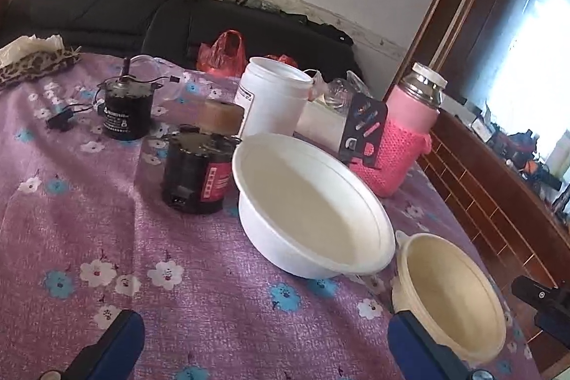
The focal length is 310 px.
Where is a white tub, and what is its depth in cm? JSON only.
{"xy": [272, 95], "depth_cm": 32.2}
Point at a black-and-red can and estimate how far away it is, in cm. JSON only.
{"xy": [197, 173], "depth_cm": 23.5}
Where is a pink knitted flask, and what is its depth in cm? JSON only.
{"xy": [404, 133], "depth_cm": 34.0}
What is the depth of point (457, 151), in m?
0.971
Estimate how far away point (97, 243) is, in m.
0.205
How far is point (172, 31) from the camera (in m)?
1.072
